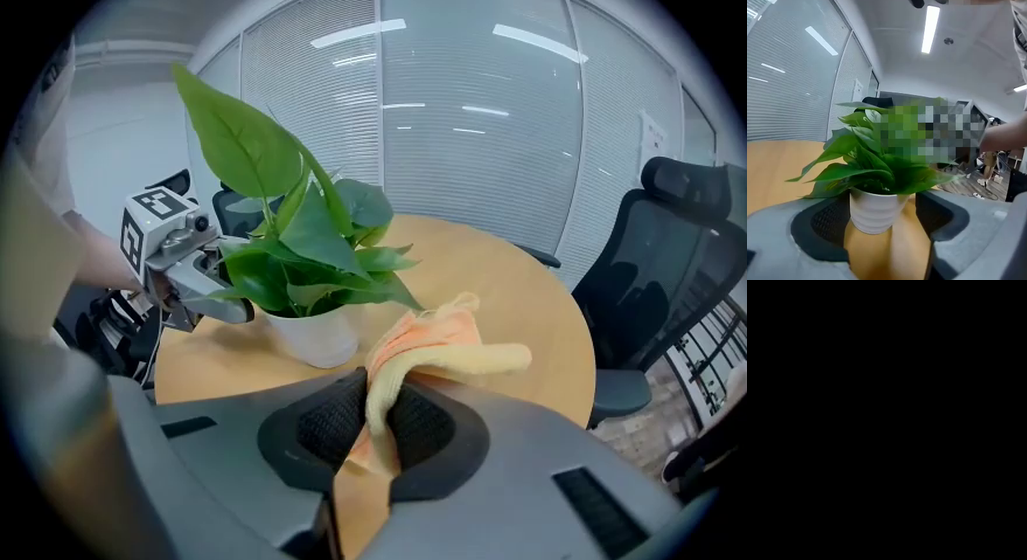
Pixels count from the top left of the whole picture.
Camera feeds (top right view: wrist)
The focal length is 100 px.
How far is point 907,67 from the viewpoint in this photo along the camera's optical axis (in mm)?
2911

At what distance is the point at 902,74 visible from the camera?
3037 millimetres

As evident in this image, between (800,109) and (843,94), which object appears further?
(843,94)

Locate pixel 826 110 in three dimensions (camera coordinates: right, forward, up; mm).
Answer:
(-788, 1129, 399)

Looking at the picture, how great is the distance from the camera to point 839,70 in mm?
1160

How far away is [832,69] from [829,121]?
71.2 centimetres

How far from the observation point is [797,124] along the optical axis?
0.74 metres

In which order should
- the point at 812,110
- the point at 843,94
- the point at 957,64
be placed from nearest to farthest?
the point at 812,110 < the point at 843,94 < the point at 957,64

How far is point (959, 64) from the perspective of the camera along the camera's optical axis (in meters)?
2.36

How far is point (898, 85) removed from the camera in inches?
124.37

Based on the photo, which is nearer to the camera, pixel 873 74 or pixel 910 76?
pixel 873 74

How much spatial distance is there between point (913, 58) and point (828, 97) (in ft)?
10.55

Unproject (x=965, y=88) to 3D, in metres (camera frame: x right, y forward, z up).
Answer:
(2.797, 2.691, 1.835)

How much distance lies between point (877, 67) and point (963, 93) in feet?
9.93

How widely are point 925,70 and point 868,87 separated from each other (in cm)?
209.0

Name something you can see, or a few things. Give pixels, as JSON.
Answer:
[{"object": "pot", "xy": [871, 212]}]

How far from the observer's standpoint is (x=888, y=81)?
3184 millimetres

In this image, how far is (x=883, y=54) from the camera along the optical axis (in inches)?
105.08
